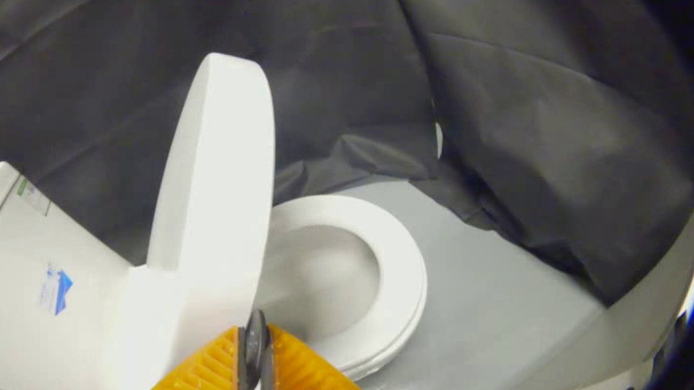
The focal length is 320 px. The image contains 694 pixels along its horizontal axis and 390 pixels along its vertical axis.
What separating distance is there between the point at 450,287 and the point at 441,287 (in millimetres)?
27

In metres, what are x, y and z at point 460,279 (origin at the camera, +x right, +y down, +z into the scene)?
(0.354, 0.271, 0.861)

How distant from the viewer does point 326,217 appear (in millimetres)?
532

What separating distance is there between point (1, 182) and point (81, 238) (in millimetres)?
193

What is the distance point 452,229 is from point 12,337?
1122mm

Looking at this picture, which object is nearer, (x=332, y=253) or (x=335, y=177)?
(x=332, y=253)

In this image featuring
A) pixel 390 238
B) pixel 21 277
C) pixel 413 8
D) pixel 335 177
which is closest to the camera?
pixel 21 277

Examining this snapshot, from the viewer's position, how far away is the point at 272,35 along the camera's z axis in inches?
30.29

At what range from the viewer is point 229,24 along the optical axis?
68.8 centimetres

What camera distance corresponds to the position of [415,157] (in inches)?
47.64

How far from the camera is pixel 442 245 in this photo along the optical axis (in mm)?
970

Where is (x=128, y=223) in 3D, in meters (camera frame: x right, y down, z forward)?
(-0.773, 0.116, 0.928)

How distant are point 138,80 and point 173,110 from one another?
0.506 ft

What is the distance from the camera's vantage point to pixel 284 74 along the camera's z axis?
877 millimetres

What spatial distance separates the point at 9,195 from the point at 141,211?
74.0 centimetres

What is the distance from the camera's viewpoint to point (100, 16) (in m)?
0.462

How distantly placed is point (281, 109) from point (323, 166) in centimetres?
34.0

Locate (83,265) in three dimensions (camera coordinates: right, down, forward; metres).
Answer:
(-0.408, 0.131, 0.357)

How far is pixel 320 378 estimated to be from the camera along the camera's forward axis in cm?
9.3

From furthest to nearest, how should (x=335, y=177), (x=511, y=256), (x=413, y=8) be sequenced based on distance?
(x=335, y=177) > (x=511, y=256) > (x=413, y=8)

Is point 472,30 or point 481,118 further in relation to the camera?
point 481,118

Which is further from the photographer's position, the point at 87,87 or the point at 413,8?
the point at 413,8

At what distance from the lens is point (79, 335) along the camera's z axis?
268mm
